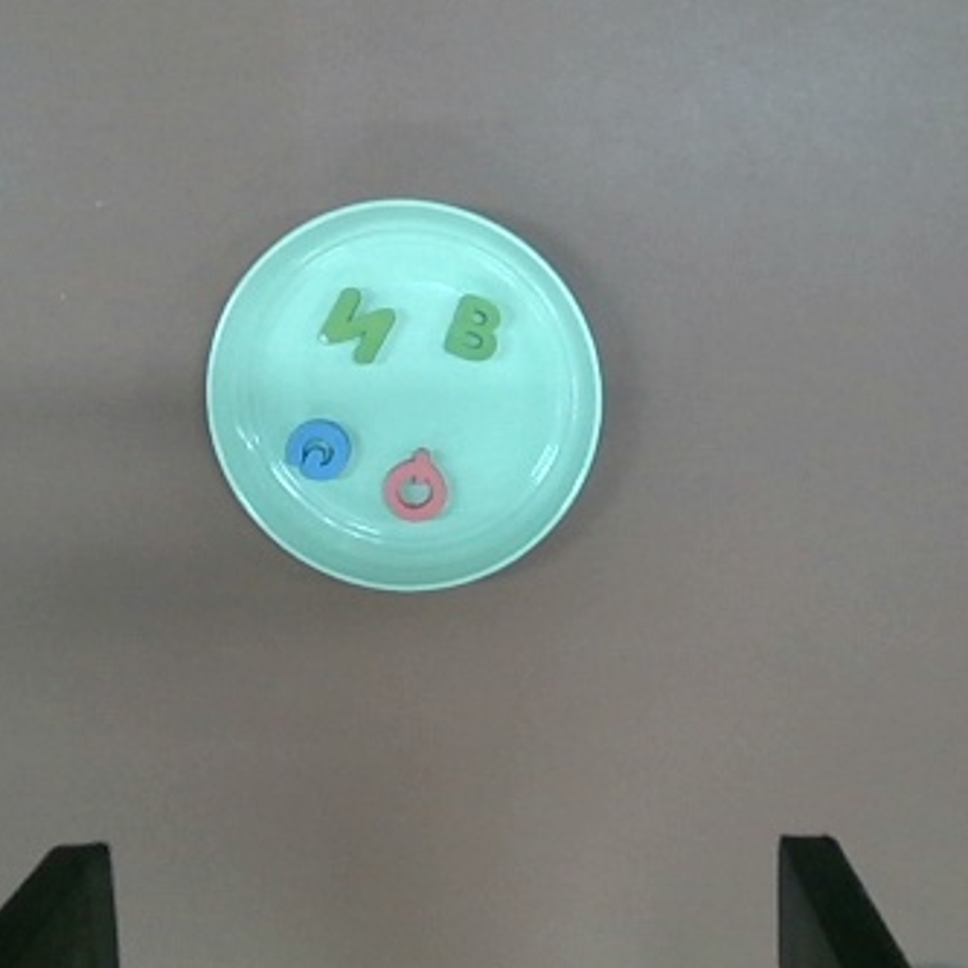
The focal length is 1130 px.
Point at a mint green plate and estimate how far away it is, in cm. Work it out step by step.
Location: (402, 379)
Edge pixels: (207, 395), (600, 395)
Apparent size = 600 − 207 = 393 px
True size ≈ 19.7 cm
Depth = focal length × true size ÷ apparent size = 1130 × 19.7 ÷ 393 = 56.6 cm
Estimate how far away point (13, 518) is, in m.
0.608
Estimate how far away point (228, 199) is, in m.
0.572
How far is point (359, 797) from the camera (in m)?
0.635
